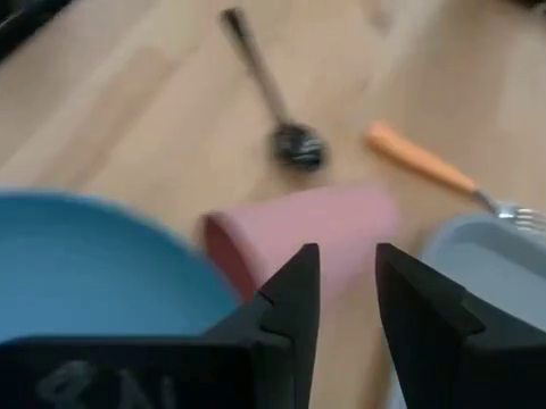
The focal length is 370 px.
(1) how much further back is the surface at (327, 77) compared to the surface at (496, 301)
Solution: 4.5 centimeters
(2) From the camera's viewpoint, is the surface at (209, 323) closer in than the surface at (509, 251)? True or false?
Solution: true
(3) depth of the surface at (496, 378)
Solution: 4.7 centimeters
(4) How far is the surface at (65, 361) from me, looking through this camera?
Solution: 3.5 centimeters
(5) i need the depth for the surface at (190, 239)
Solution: 23.7 centimeters
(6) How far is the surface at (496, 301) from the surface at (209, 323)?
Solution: 21.6 centimeters
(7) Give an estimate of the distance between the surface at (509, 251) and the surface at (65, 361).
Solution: 33.1 centimeters
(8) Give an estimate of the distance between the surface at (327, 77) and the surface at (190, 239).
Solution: 18.1 centimeters
